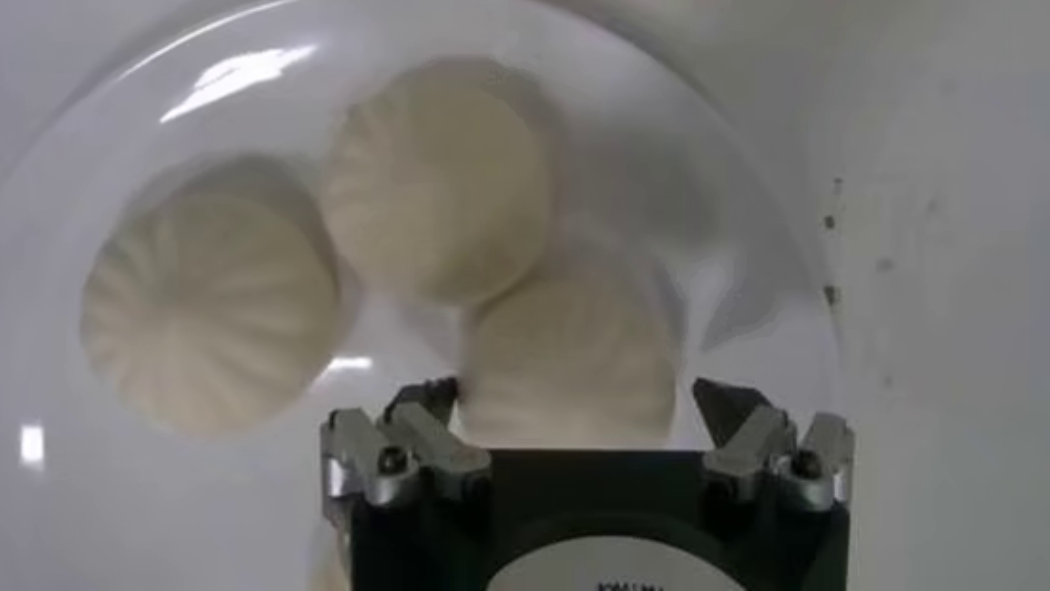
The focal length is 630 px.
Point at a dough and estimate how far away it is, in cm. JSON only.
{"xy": [208, 307], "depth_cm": 18.6}
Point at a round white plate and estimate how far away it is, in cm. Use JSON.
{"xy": [86, 502], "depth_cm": 22.1}
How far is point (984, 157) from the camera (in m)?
0.268
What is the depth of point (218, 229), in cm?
20.0
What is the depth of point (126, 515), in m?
0.225
